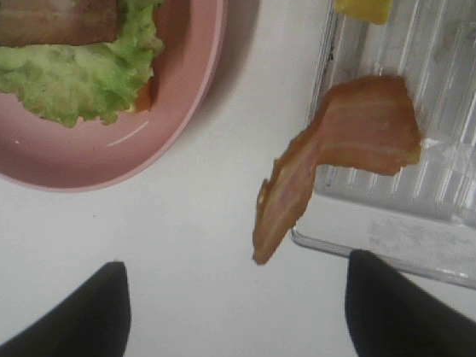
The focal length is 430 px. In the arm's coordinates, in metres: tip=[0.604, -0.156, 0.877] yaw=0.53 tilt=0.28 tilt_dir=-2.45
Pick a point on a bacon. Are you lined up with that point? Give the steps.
Bacon: at (362, 127)
Spot straight below the gripper: (256, 221)
Error right in the image ~ 0.036 m
Error up in the image ~ 0.018 m
Image right, in the arm's axes = (cos(yaw), sin(yaw)) = (cos(0.53), sin(0.53)) = (0.863, 0.506)
Image up, in the arm's axes = (-sin(yaw), cos(yaw)) = (-0.506, 0.863)
Move = error right * image right + error up * image up = 0.036 * (0.863, 0.506) + 0.018 * (-0.506, 0.863) = (0.022, 0.034) m
New position = tip + move = (0.604, -0.156) + (0.022, 0.034) = (0.626, -0.122) m
Length of the move = sqrt(0.022**2 + 0.034**2) = 0.040 m
Lined up (within 0.02 m)? 0.040 >= 0.02, so no
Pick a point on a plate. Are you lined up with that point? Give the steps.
Plate: at (31, 150)
Spot straight below the gripper: (256, 221)
Error right in the image ~ -0.155 m
Error up in the image ~ -0.016 m (measured parallel to the ground, though from here the point appears above the landing spot)
Image right, in the arm's axes = (cos(yaw), sin(yaw)) = (cos(0.53), sin(0.53)) = (0.863, 0.506)
Image up, in the arm's axes = (-sin(yaw), cos(yaw)) = (-0.506, 0.863)
Move = error right * image right + error up * image up = -0.155 * (0.863, 0.506) + (-0.016) * (-0.506, 0.863) = (-0.126, -0.092) m
New position = tip + move = (0.604, -0.156) + (-0.126, -0.092) = (0.478, -0.248) m
Length of the move = sqrt((-0.126)**2 + (-0.092)**2) = 0.156 m
Lined up (within 0.02 m)? 0.156 >= 0.02, so no
